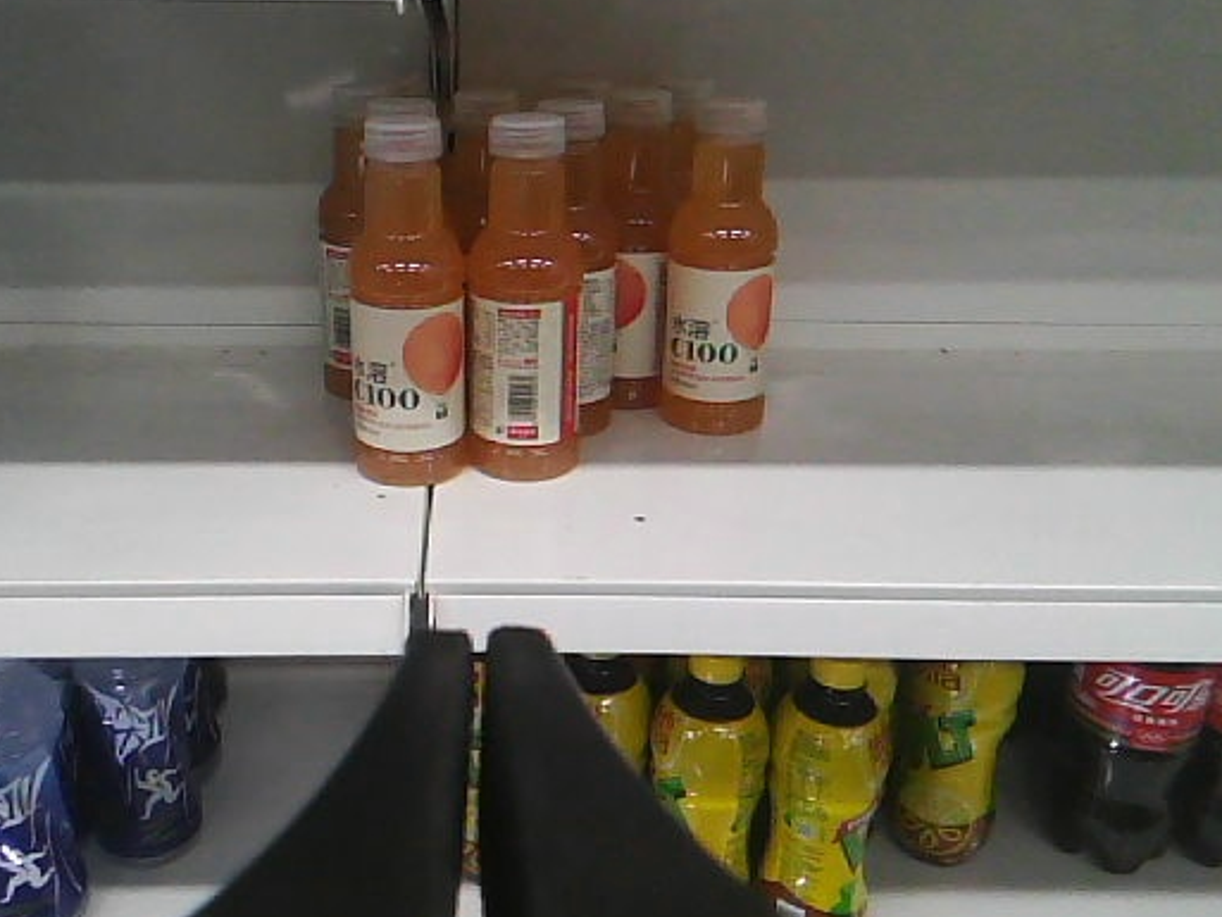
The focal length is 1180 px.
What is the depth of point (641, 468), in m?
0.679
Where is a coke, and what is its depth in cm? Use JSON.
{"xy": [1135, 718], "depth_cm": 74.2}
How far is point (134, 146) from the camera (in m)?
0.823
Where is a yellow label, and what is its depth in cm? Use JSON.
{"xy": [827, 780], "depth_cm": 67.3}
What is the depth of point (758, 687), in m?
0.684
